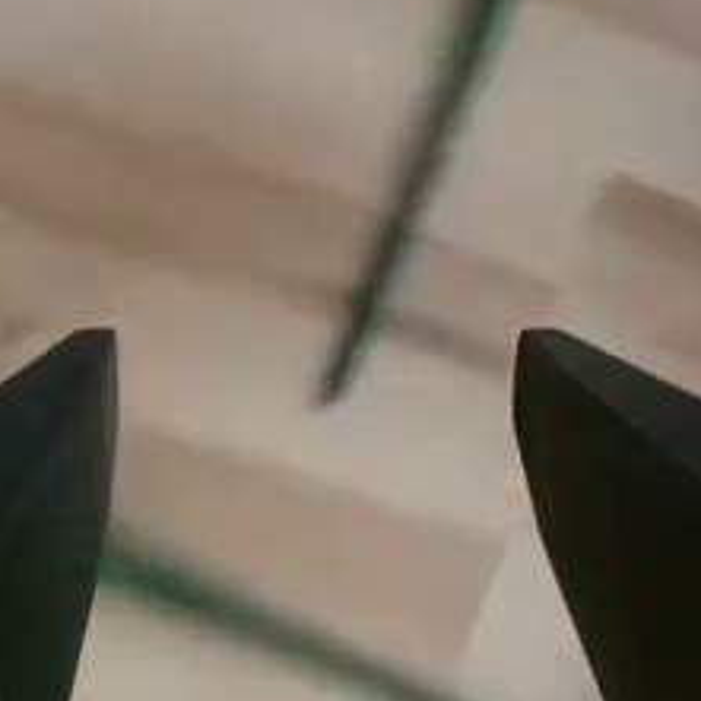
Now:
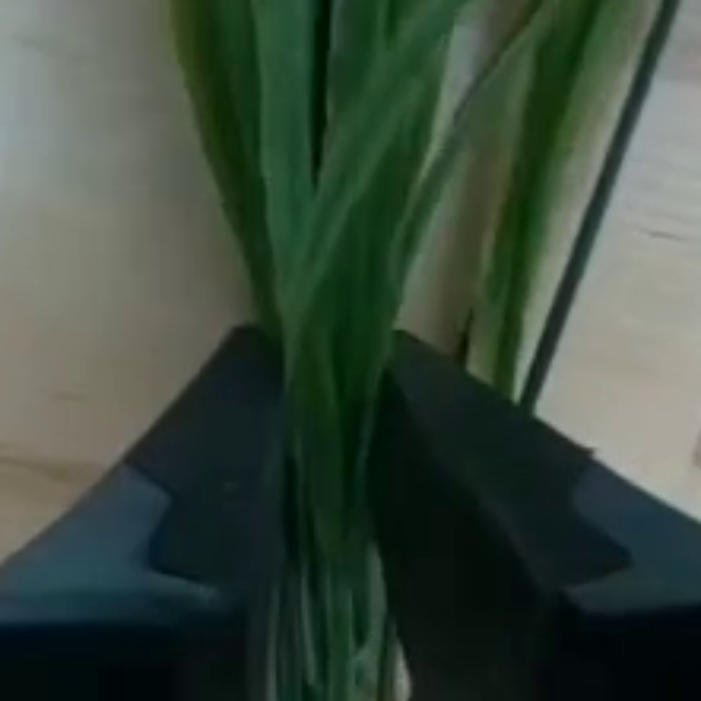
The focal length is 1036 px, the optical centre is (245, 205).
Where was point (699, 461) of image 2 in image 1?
[603, 223]
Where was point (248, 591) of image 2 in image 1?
on the gripper
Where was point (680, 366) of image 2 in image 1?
[597, 171]
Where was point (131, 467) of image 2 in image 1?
on the gripper
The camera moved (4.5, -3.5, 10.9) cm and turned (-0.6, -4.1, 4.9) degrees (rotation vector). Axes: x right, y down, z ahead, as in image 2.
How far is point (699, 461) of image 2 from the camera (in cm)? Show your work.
Match in image 1: (603, 223)
Lens distortion: small
Corrected for the turn = (603, 223) rotated by (0.6, 4.1, -4.9) degrees = (688, 178)
Shift in y = 178 - 461 = -283 px
Pixels from centre = 178 - 205 = -27 px
Depth = (focal length · move down - pixels from centre · move ahead) / shift = (1036 · (-3.5) - (-27) · 10.9) / (-283) = (-3626 - (-294.3)) / (-283) = -3331.7 / (-283) = 11.8 cm
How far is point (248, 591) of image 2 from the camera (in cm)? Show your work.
Match in image 1: it moves with the camera, so can't triangulate
Depth ≈ 5.9 cm
